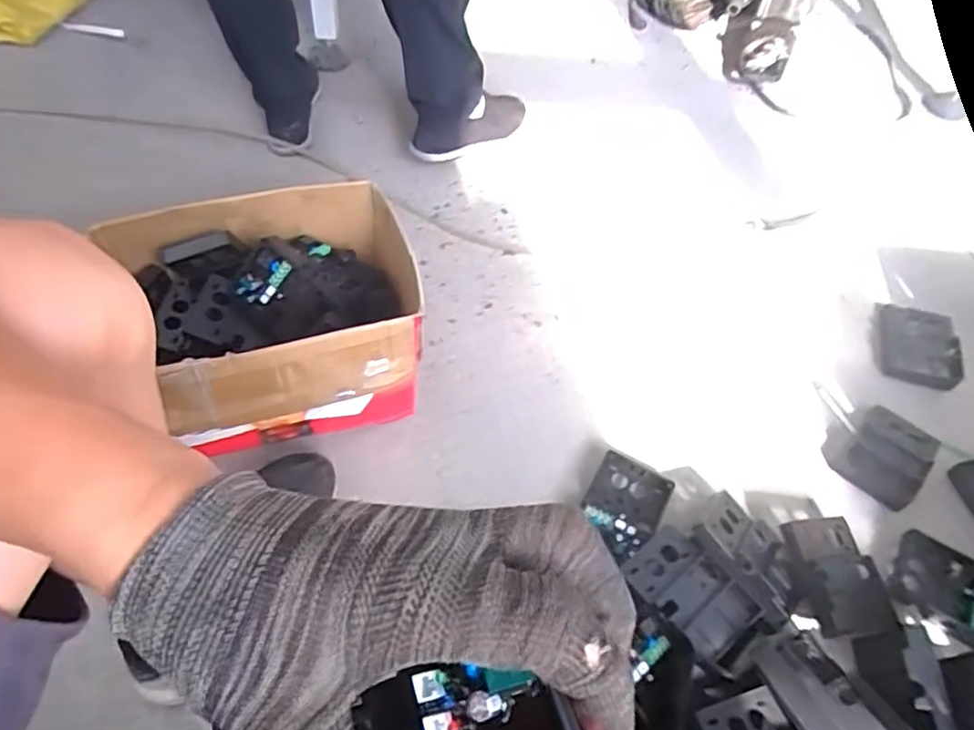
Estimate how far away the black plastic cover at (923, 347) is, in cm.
91.7
